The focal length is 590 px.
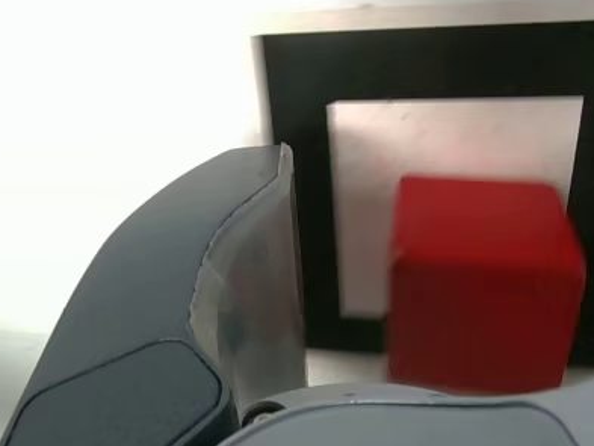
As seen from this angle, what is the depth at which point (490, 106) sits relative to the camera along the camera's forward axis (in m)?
0.147

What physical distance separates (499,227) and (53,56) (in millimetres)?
127

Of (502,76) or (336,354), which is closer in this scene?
(502,76)

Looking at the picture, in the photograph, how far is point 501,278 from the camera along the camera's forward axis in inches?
4.98

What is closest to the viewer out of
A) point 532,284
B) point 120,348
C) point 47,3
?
point 120,348

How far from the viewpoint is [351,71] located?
0.487 ft

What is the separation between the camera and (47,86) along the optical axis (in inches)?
6.58

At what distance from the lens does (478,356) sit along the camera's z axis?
0.134 m

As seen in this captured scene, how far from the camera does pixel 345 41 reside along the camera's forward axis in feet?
0.476

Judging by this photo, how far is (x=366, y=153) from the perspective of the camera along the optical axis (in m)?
0.159

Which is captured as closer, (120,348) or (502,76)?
(120,348)

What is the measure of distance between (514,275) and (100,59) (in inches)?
4.71

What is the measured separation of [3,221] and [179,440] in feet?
0.528

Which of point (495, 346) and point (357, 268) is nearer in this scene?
point (495, 346)

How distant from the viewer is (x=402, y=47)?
14.3 cm

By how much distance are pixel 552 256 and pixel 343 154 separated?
60 millimetres

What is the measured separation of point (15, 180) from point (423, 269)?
13.4 centimetres

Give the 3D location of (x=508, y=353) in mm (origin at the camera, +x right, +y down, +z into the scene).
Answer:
(47, 29, 133)

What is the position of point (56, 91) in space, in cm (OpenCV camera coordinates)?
(-6.9, -3.8, 16.8)

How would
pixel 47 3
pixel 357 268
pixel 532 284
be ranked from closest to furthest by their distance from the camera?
pixel 532 284 < pixel 47 3 < pixel 357 268

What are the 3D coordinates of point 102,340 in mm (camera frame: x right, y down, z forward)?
(-25, 15, 76)

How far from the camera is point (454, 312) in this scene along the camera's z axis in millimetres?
130

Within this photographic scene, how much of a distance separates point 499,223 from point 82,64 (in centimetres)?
11.8
